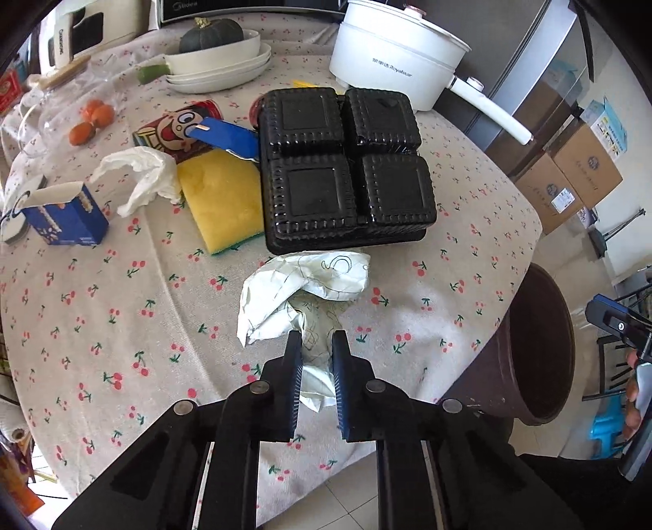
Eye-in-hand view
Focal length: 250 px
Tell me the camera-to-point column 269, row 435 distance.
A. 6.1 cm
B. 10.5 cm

A

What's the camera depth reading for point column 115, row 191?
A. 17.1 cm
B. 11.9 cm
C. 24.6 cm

A

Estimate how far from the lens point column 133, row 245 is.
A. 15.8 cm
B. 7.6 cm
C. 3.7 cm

A

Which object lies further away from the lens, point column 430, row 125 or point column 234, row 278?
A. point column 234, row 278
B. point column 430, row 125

B

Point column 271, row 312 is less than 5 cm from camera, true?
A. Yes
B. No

B

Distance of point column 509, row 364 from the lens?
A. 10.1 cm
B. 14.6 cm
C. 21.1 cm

C

